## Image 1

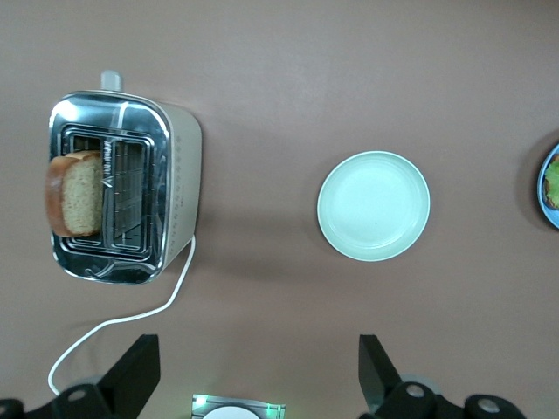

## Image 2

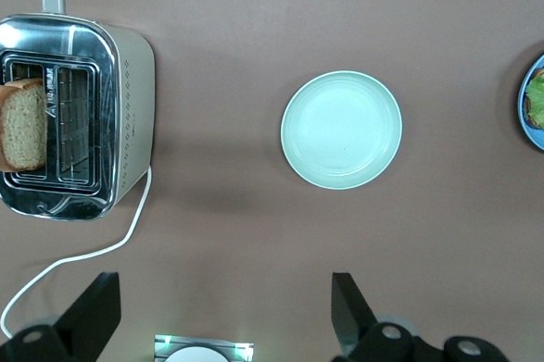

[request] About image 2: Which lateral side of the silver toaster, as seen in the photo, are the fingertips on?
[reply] right
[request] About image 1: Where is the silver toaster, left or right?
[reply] left
